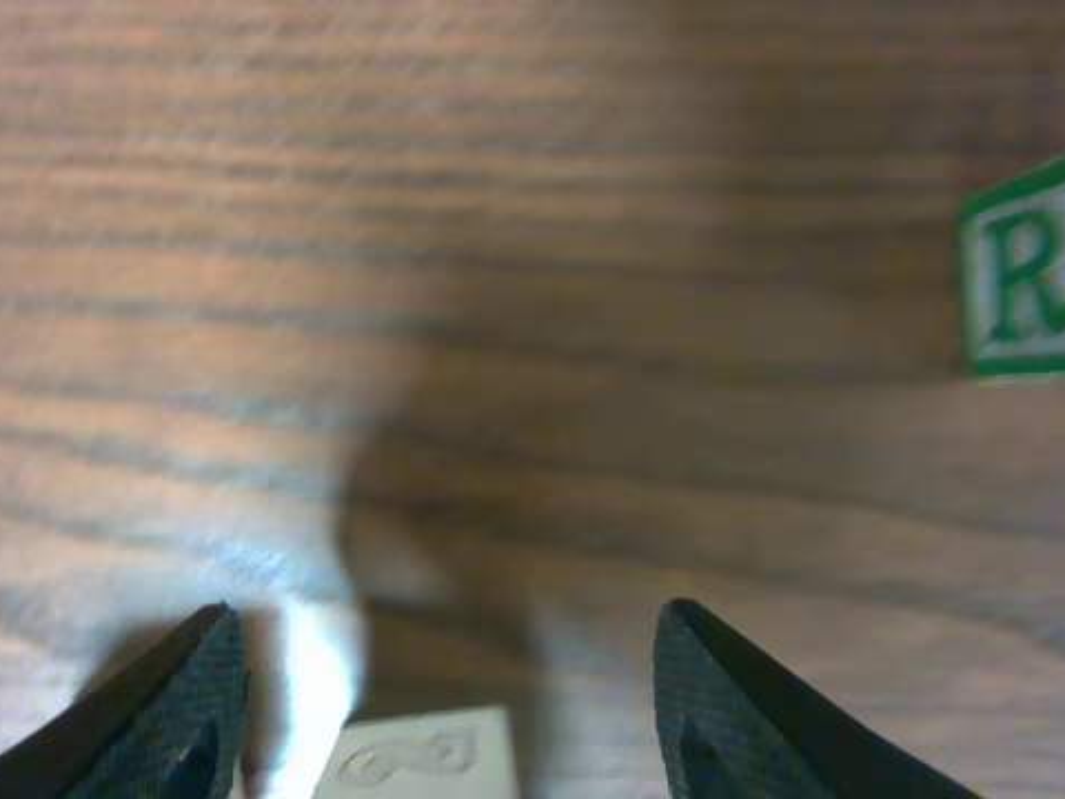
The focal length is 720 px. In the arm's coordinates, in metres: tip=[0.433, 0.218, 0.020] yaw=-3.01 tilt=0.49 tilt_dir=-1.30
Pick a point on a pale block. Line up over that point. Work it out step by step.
Pale block: pixel (427, 753)
Spot straight below the gripper: (451, 610)
Offset right in the picture ≈ -0.004 m
Offset up in the picture ≈ -0.025 m
Picture right, in the arm's axes = (cos(yaw), sin(yaw)) = (cos(-3.01), sin(-3.01)) = (-0.991, -0.131)
Picture up, in the arm's axes = (-sin(yaw), cos(yaw)) = (0.131, -0.991)
Move = offset right × picture right + offset up × picture up = -0.004 × (-0.991, -0.131) + (-0.025) × (0.131, -0.991) = (0.001, 0.025) m
Target = tip + move = (0.433, 0.218) + (0.001, 0.025) = (0.434, 0.243) m
Length of the move = √(0.001² + 0.025²) = 0.025 m
Already lined up (within 0.02 m)? 0.025 ≥ 0.02, so no
